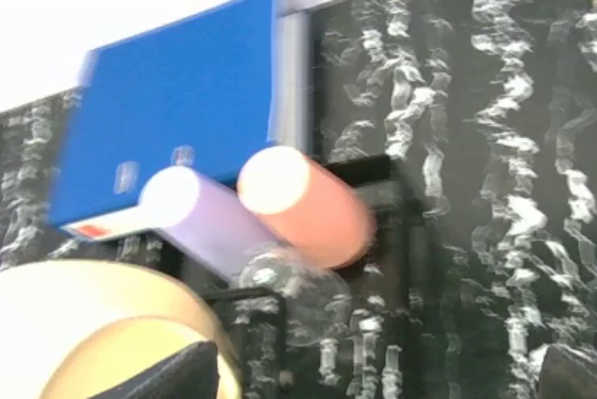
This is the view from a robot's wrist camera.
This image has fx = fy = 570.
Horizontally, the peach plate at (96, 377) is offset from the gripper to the left.
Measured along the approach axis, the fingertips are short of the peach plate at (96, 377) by 4 centimetres.
